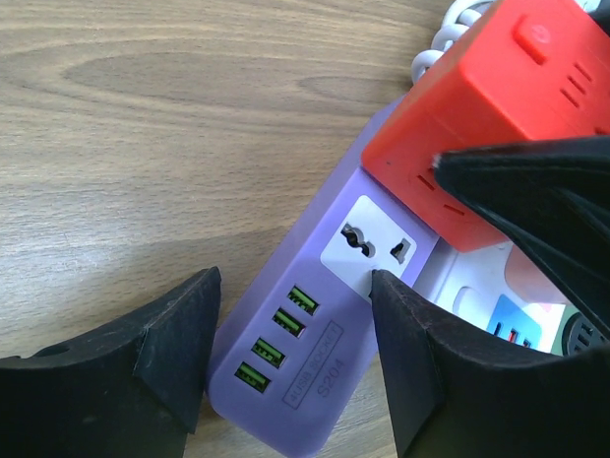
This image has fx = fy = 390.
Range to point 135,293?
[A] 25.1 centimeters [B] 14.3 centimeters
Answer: B
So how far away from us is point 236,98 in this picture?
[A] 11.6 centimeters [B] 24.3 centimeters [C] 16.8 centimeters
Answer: C
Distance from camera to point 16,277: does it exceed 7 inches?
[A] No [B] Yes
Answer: A
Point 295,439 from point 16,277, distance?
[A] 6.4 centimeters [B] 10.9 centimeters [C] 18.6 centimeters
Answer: B
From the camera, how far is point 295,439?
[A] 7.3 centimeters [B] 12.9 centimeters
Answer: B
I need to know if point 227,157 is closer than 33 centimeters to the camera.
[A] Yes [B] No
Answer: A
